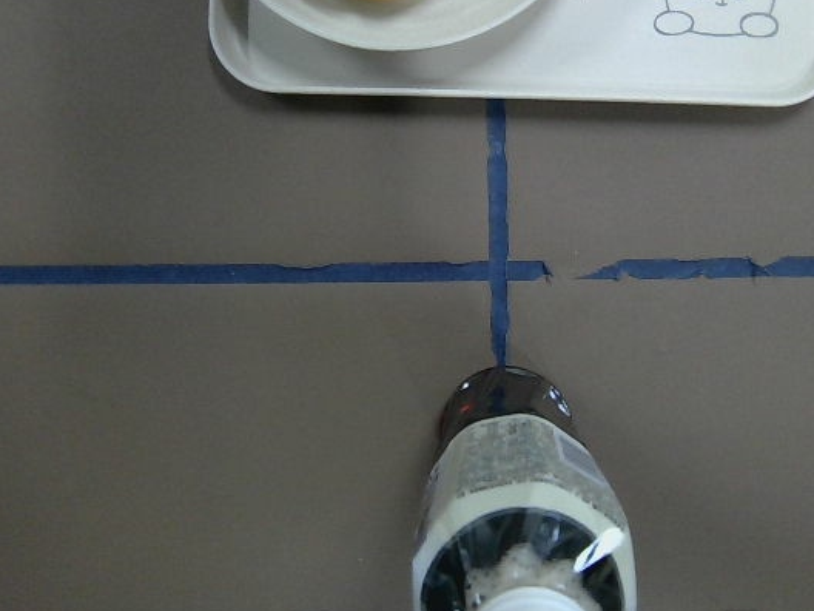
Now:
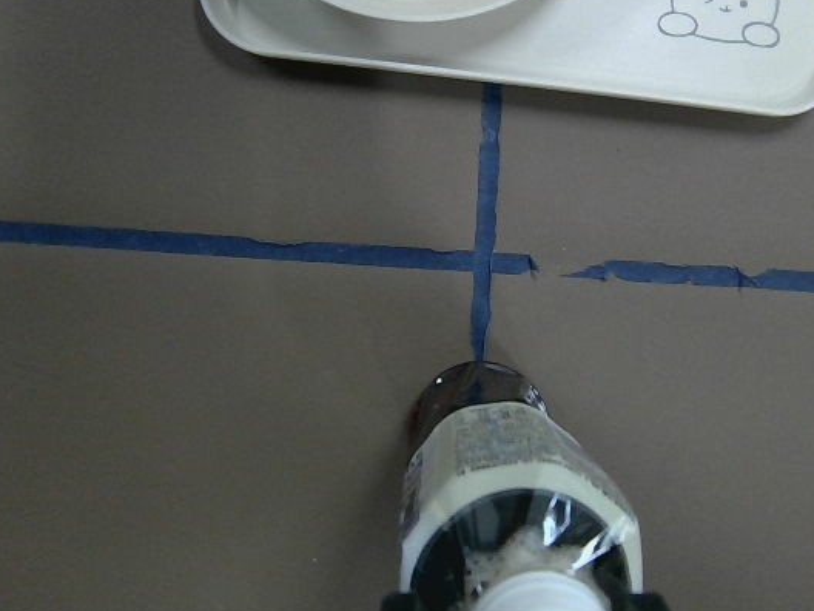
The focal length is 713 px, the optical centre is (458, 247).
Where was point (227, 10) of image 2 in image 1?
[238, 51]
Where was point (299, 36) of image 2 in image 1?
[307, 69]
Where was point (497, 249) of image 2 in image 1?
[511, 257]
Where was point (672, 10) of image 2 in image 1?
[668, 9]
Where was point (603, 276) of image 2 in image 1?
[616, 276]
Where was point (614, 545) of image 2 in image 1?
[603, 556]
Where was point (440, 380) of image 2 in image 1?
[466, 385]
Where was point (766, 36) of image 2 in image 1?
[765, 26]
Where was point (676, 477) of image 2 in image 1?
[700, 465]
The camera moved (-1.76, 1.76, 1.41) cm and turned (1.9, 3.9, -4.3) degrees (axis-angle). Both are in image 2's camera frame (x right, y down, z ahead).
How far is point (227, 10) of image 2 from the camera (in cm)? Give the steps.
Same point in image 1: (238, 51)
Lens distortion: small
Without the rotation = (238, 51) rotated by (-1.9, -3.9, 4.3) degrees = (201, 54)
Shift in y = 54 - 10 = 44 px
Pixels from centre = 54 - 247 = -193 px
Depth = (focal length × move down - pixels from centre × move ahead) / shift = (713 × 1.76 - (-193) × 1.41) / 44 = (1254.88 - (-272.13)) / 44 = 1527.01 / 44 = 34.7 cm
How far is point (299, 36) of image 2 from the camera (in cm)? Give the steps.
Same point in image 1: (307, 69)
Lens distortion: small
Without the rotation = (307, 69) rotated by (-1.9, -3.9, 4.3) degrees = (270, 79)
Shift in y = 79 - 36 = 43 px
Pixels from centre = 79 - 247 = -168 px
Depth = (focal length × move down - pixels from centre × move ahead) / shift = (713 × 1.76 - (-168) × 1.41) / 43 = (1254.88 - (-236.88)) / 43 = 1491.76 / 43 = 34.7 cm
